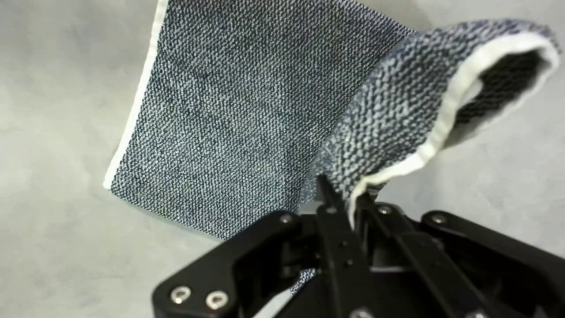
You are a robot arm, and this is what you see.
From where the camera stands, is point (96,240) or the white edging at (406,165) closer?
Pretty sure it's the white edging at (406,165).
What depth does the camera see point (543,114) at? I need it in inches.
It's about 12.1 in away.
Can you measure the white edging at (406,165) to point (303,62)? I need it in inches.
Straight line: 6.0 in.
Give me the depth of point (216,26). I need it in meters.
Around 0.264 m.
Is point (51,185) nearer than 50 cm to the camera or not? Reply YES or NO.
YES
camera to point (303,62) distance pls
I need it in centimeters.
Close to 27.2 cm.
